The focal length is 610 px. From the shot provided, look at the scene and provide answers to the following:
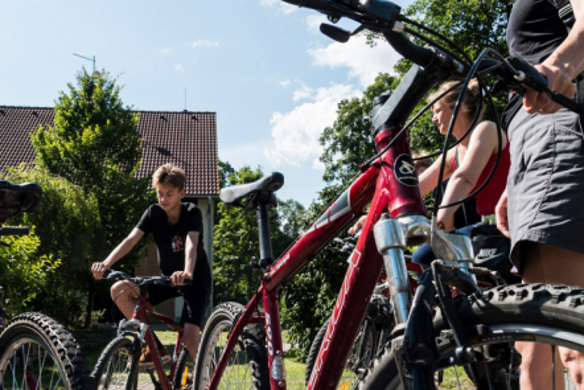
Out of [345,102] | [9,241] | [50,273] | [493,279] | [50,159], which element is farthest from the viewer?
[345,102]

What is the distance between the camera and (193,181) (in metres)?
28.0

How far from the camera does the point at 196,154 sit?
30.4 metres

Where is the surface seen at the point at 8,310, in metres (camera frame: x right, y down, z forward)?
(-5.38, 2.18, 11.18)

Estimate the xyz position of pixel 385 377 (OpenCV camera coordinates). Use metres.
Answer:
(0.21, 0.42, 1.40)

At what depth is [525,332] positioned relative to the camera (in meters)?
1.13

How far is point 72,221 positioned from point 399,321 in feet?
51.8

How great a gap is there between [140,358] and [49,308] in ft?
35.0

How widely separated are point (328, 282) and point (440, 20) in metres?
10.9

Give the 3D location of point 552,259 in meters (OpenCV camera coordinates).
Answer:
(0.71, 0.18, 1.70)

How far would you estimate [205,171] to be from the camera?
1147 inches

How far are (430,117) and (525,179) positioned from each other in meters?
15.7

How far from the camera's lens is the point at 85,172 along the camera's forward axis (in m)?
21.6

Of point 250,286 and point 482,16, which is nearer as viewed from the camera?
point 482,16

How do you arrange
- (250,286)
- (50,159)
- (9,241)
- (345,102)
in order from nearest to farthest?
(9,241) < (50,159) < (345,102) < (250,286)

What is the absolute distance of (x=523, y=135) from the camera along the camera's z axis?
1.85m

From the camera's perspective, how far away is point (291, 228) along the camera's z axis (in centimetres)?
7464

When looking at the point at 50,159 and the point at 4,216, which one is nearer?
the point at 4,216

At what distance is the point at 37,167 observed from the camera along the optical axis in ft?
66.8

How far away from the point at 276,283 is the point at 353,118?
1436 inches

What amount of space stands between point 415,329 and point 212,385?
1.63 metres

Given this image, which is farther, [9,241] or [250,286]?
[250,286]

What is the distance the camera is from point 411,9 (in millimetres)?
20398
